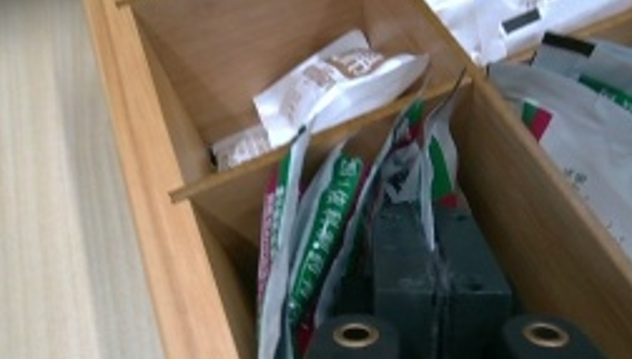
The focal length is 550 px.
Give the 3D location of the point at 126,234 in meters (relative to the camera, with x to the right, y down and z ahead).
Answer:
(-0.068, 0.020, 0.202)

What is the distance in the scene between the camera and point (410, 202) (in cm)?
10.2

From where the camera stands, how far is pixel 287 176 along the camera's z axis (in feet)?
0.372

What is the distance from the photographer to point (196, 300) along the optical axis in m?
0.100

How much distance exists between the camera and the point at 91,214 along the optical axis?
0.210m

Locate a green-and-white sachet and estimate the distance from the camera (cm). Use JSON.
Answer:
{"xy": [327, 222], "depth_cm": 9.6}

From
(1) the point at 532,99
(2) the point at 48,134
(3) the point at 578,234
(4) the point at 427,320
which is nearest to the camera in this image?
(4) the point at 427,320

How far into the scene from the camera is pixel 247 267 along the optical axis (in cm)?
13.8

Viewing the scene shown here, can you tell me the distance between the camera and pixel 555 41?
109 mm

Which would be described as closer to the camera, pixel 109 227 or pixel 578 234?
pixel 578 234

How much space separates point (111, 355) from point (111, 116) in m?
0.086

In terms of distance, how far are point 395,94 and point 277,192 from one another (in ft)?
0.148

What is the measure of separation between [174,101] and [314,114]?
0.047 meters

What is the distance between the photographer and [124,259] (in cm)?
19.6

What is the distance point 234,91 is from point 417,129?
0.091 metres

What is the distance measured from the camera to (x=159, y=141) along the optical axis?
12.4cm

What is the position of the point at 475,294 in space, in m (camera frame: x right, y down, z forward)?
(0.023, 0.016, 0.075)

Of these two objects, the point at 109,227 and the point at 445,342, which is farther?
the point at 109,227
